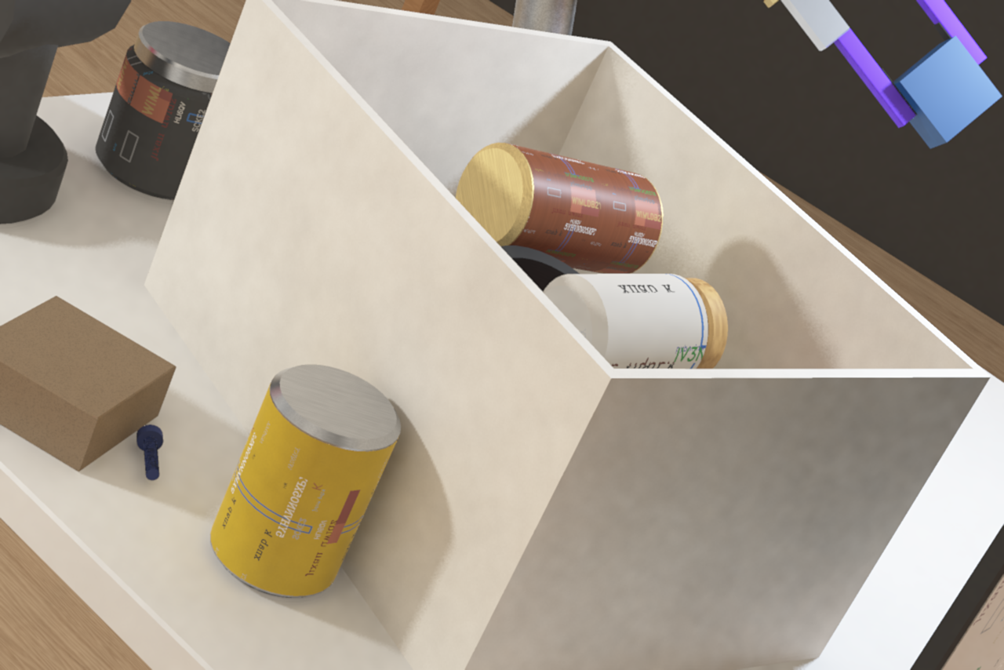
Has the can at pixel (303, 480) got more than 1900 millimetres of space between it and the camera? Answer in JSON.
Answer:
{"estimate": false}
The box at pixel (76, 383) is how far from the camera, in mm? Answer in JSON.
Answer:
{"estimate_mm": 1062}
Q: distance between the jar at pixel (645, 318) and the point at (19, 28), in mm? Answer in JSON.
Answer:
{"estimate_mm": 442}
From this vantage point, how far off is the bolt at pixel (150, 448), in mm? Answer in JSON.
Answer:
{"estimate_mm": 1085}
